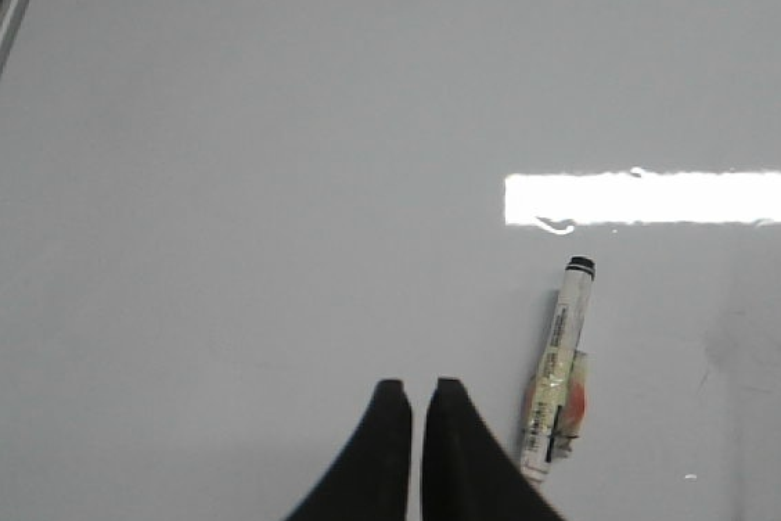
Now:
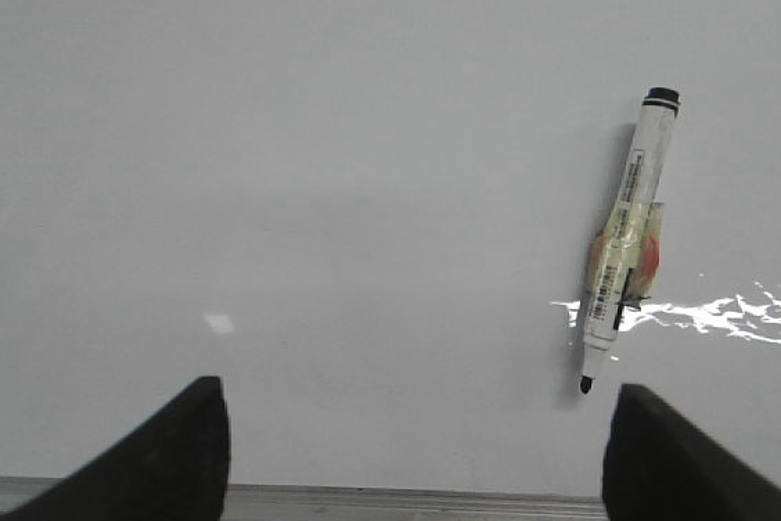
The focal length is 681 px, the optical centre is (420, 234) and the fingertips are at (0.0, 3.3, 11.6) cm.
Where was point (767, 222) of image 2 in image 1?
[676, 378]
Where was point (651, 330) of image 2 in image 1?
[582, 468]
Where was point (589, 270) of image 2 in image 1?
[524, 411]
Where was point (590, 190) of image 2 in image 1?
[524, 342]
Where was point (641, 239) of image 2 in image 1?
[568, 380]
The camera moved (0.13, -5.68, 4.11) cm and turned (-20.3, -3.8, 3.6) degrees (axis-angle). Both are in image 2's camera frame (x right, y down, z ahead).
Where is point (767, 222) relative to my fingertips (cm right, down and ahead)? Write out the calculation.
Same point in image 1: (676, 378)
Lens distortion: small
Corrected for the turn = (676, 378) rotated by (20.3, 3.8, -3.6) degrees = (728, 116)
Disparity in y = 116 - 222 = -106 px
Pixels from centre = 116 - 234 = -118 px
Depth = (focal length * move down - pixels from centre * move ahead) / disparity = (681 * (-5.68) - (-118) * 4.11) / (-106) = (-3868.08 - (-484.98)) / (-106) = -3383.1 / (-106) = 31.9 cm
Right of the camera: about 16.1 cm
Down from the camera: about -0.6 cm
From the fingertips = (right, down, depth) - fingertips = (16.1, -0.6, 31.9) - (0.0, 3.3, 11.6) = (16.1, -3.9, 20.3) cm
Is that point where the fingertips would close? no
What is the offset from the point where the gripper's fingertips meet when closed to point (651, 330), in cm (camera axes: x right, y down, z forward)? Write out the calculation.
Same point in image 1: (582, 468)
Lens distortion: small
Corrected for the turn = (582, 468) rotated by (20.3, 3.8, -3.6) degrees = (628, 209)
Disparity in y = 209 - 330 = -121 px
Pixels from centre = 209 - 234 = -25 px
Depth = (focal length * move down - pixels from centre * move ahead) / disparity = (681 * (-5.68) - (-25) * 4.11) / (-121) = (-3868.08 - (-102.75)) / (-121) = -3765.33 / (-121) = 31.1 cm
Right of the camera = (x - centre x) * depth / focal length = (651 - 420) * 31.1 / 681 = 10.5 cm
Down from the camera = (y - centre y) * depth / focal length = (330 - 234) * 31.1 / 681 = 4.4 cm
From the fingertips = (right, down, depth) - fingertips = (10.5, 4.4, 31.1) - (0.0, 3.3, 11.6) = (10.5, 1.1, 19.5) cm
Is that point where the fingertips would close? no
